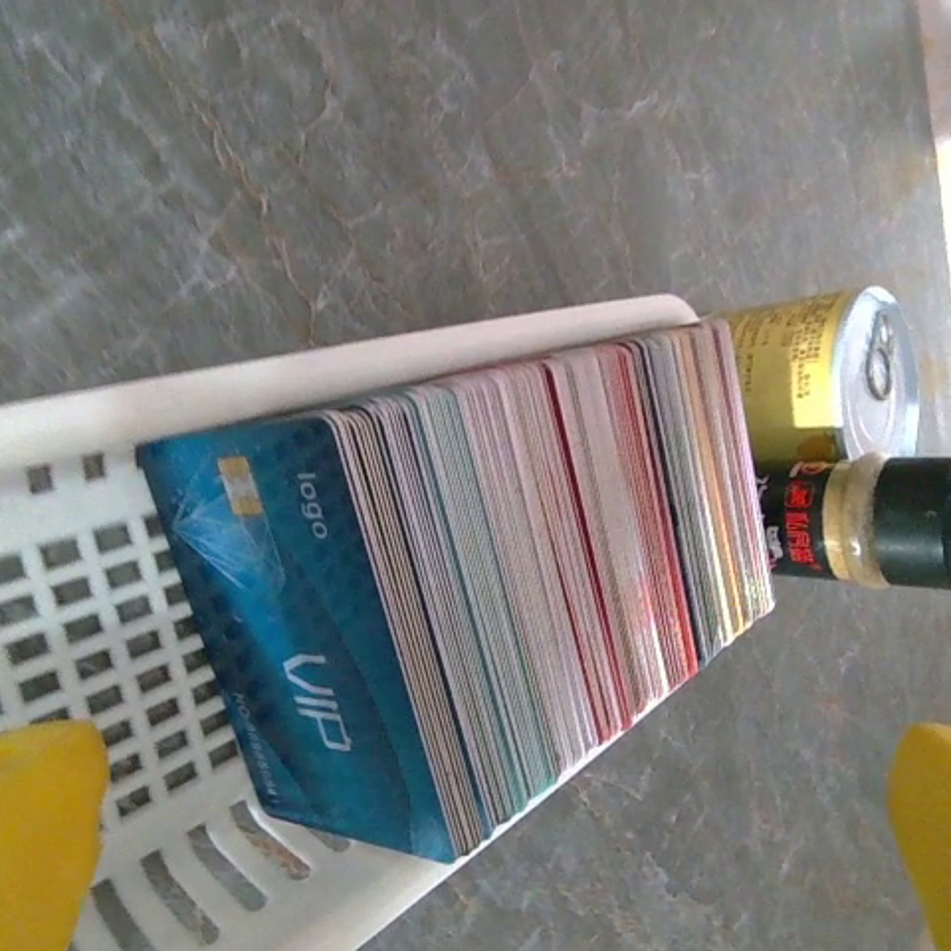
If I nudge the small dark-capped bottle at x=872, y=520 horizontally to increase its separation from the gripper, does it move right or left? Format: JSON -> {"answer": "right"}
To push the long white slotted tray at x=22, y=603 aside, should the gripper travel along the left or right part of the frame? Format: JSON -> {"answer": "left"}
